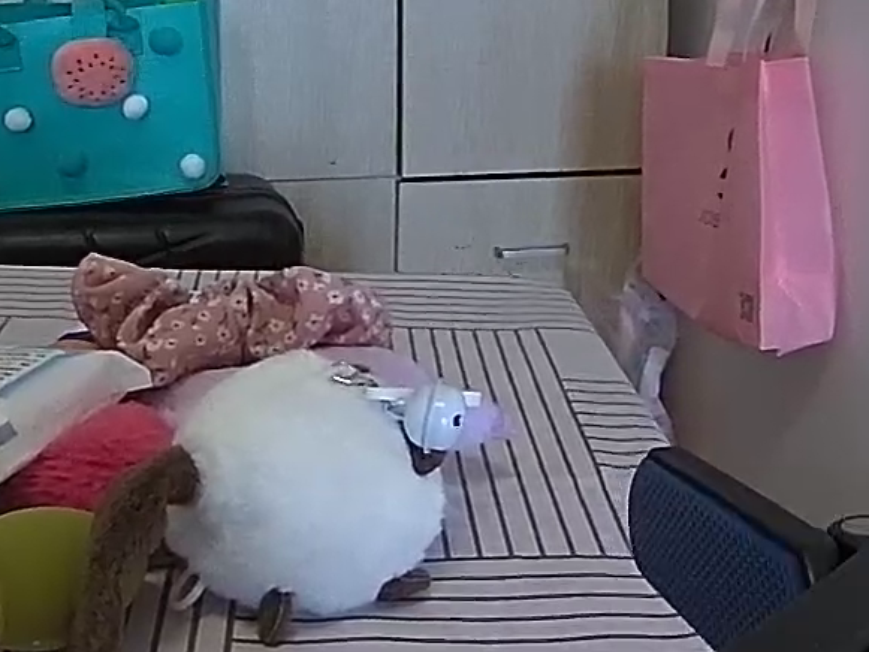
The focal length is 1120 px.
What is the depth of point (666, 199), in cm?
114.2
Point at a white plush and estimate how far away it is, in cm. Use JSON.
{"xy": [311, 500], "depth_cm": 28.8}
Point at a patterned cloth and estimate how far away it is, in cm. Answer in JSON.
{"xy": [536, 636], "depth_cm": 29.6}
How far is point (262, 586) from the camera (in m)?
0.294
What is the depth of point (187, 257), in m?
1.127
